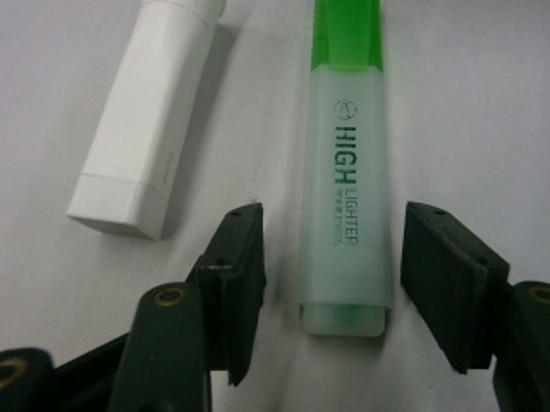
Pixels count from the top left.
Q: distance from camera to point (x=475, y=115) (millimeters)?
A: 127mm
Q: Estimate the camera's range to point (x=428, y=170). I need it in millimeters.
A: 121mm
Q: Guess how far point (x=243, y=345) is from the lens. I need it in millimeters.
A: 73mm
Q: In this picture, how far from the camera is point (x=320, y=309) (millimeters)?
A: 96mm
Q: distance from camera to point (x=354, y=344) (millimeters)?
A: 104mm
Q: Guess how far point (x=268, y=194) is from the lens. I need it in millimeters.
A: 122mm
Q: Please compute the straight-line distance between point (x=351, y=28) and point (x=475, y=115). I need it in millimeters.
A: 53mm
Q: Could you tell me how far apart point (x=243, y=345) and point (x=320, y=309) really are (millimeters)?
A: 29mm
